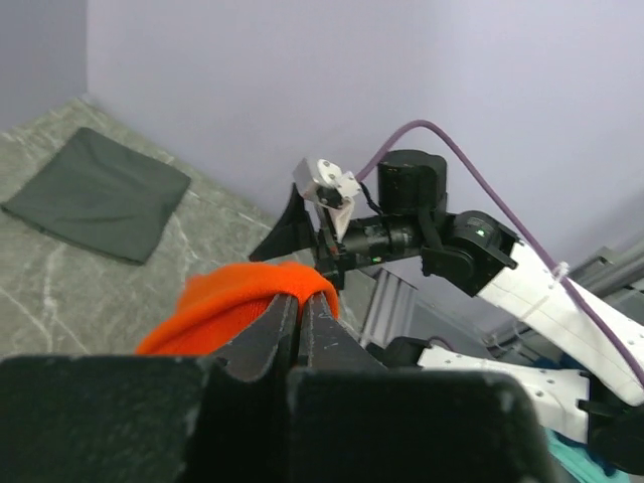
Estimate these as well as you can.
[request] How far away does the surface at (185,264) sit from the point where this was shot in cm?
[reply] 65.0
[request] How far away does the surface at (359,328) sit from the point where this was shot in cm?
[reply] 73.1
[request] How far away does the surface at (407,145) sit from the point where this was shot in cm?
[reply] 65.5
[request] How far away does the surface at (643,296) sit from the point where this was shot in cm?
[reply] 59.4
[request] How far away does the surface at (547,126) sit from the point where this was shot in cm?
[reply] 57.3
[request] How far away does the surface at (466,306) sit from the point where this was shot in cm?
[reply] 84.3
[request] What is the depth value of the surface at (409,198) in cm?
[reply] 41.0
